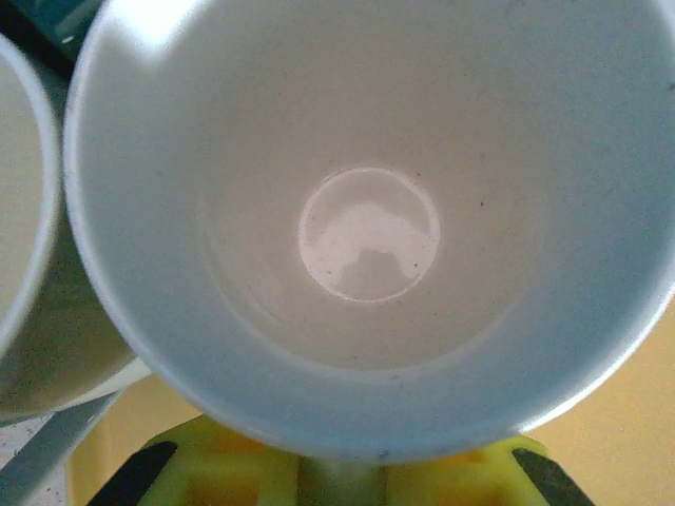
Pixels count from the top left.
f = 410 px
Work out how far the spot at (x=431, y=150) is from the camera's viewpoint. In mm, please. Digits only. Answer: 107
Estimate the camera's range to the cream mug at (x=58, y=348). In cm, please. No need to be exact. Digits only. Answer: 8
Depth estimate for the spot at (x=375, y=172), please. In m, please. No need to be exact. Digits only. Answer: 0.13
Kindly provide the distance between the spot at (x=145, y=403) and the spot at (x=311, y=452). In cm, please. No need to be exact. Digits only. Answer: 14
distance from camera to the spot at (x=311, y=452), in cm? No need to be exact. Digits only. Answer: 4
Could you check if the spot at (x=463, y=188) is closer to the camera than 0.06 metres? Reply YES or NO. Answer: NO.
